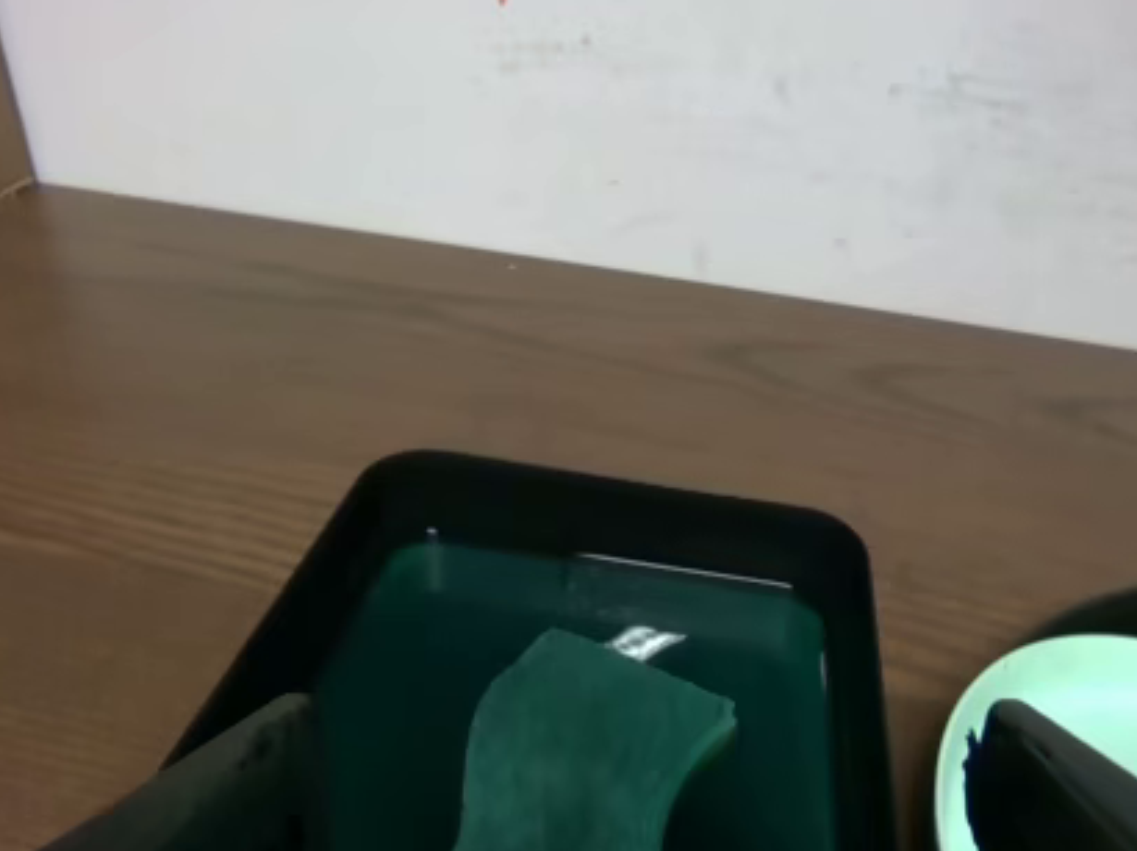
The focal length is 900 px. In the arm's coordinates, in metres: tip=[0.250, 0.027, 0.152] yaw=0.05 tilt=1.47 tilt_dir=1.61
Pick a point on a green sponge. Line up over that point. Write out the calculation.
Green sponge: pixel (594, 735)
Where the gripper would land: below the picture
Gap right in the picture ≈ -0.002 m
Gap up in the picture ≈ 0.109 m
Picture right, in the arm's axes = (cos(yaw), sin(yaw)) = (cos(0.05), sin(0.05)) = (0.999, 0.050)
Picture up, in the arm's axes = (-sin(yaw), cos(yaw)) = (-0.050, 0.999)
Move = gap right × picture right + gap up × picture up = -0.002 × (0.999, 0.050) + 0.109 × (-0.050, 0.999) = (-0.007, 0.109) m
New position = tip + move = (0.250, 0.027) + (-0.007, 0.109) = (0.243, 0.136) m
Length of the move = √((-0.007)² + 0.109²) = 0.109 m
Lined up already (within 0.02 m)? 0.109 ≥ 0.02, so no
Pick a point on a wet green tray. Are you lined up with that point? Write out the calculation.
Wet green tray: pixel (475, 553)
Where the gripper would land: below the picture
Gap right in the picture ≈ -0.053 m
Gap up in the picture ≈ 0.214 m
Picture right, in the arm's axes = (cos(yaw), sin(yaw)) = (cos(0.05), sin(0.05)) = (0.999, 0.050)
Picture up, in the arm's axes = (-sin(yaw), cos(yaw)) = (-0.050, 0.999)
Move = gap right × picture right + gap up × picture up = -0.053 × (0.999, 0.050) + 0.214 × (-0.050, 0.999) = (-0.064, 0.211) m
New position = tip + move = (0.250, 0.027) + (-0.064, 0.211) = (0.186, 0.238) m
Length of the move = √((-0.064)² + 0.211²) = 0.220 m
Lined up (within 0.02 m)? 0.220 ≥ 0.02, so no
